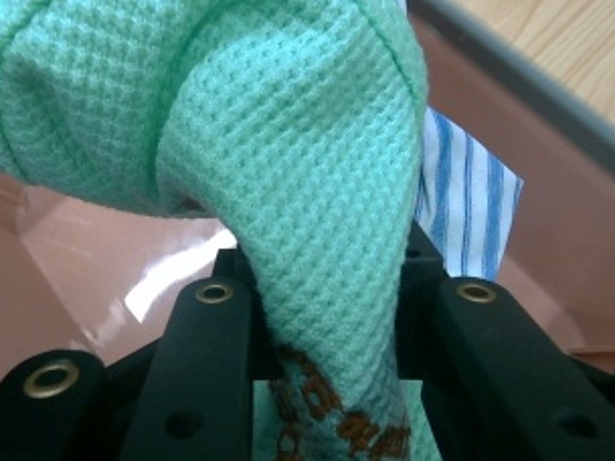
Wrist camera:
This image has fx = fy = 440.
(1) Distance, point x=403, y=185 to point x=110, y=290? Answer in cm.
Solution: 18.3 cm
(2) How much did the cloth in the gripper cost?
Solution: Can't tell from the photo
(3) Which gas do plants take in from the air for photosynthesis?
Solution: Carbon dioxide
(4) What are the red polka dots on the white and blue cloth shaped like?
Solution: The white and blue cloth has stripes, not red polka dots.
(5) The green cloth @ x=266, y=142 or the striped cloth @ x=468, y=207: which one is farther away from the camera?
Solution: the striped cloth
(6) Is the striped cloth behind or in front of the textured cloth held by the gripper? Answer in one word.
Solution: Behind
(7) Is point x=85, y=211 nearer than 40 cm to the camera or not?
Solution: yes
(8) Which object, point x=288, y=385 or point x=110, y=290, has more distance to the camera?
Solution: point x=110, y=290
